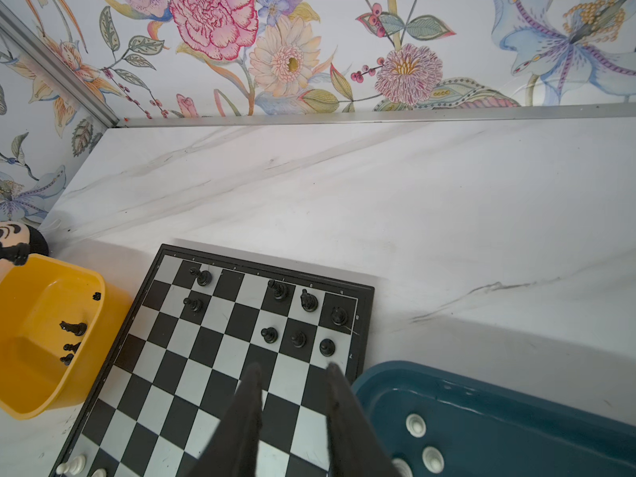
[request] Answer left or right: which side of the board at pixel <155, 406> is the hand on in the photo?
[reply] right
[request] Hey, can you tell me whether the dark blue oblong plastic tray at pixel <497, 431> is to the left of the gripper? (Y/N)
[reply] N
